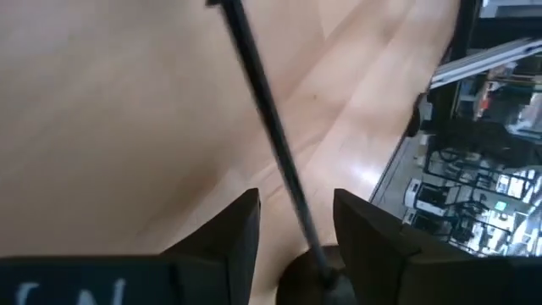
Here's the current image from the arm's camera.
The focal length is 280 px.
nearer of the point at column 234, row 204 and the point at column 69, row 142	The point at column 69, row 142
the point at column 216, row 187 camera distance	10.0 centimeters
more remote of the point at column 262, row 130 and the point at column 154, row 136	The point at column 262, row 130
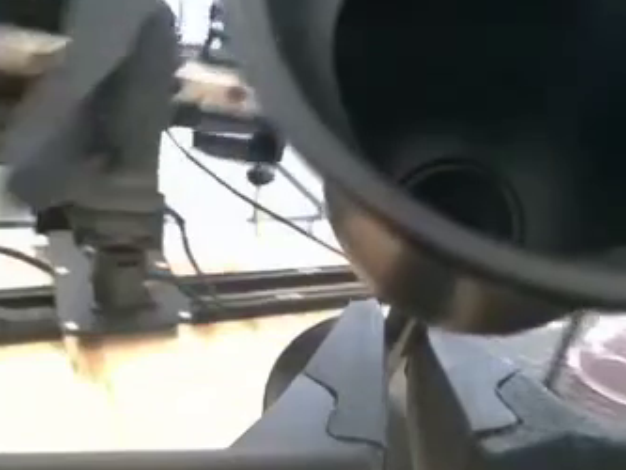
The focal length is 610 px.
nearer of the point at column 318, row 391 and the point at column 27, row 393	The point at column 318, row 391
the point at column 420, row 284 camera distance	5.2 centimeters
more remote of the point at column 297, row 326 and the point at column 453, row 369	The point at column 297, row 326
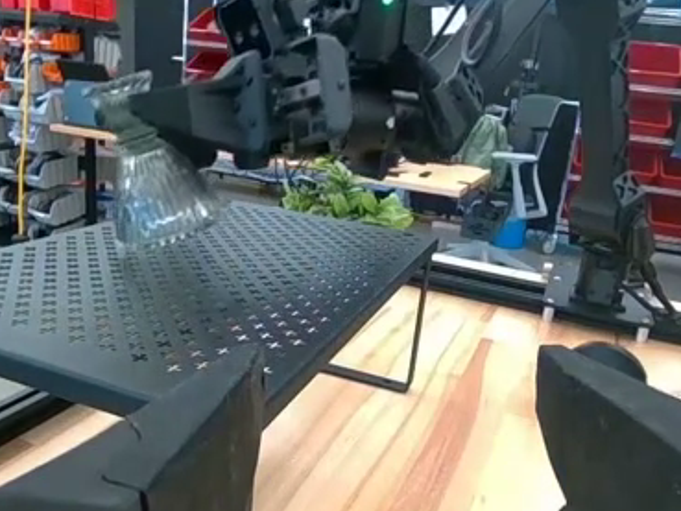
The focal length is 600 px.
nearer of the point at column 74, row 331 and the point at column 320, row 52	The point at column 74, row 331
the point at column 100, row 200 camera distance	315.8 centimeters
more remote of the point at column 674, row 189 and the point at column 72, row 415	The point at column 674, row 189
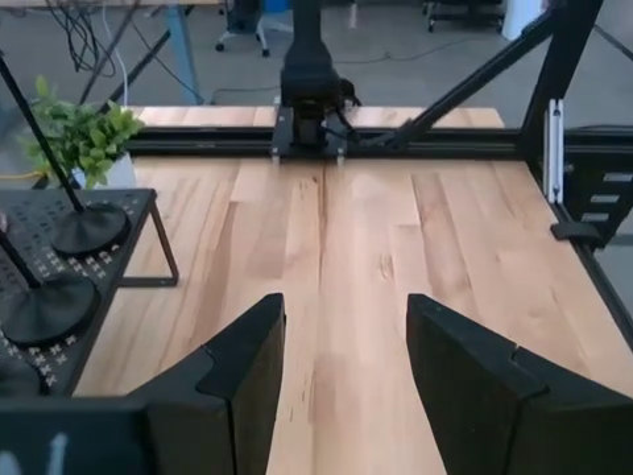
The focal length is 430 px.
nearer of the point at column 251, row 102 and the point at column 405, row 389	The point at column 405, row 389
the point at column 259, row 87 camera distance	277.2 centimeters
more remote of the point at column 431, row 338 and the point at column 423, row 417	The point at column 423, row 417
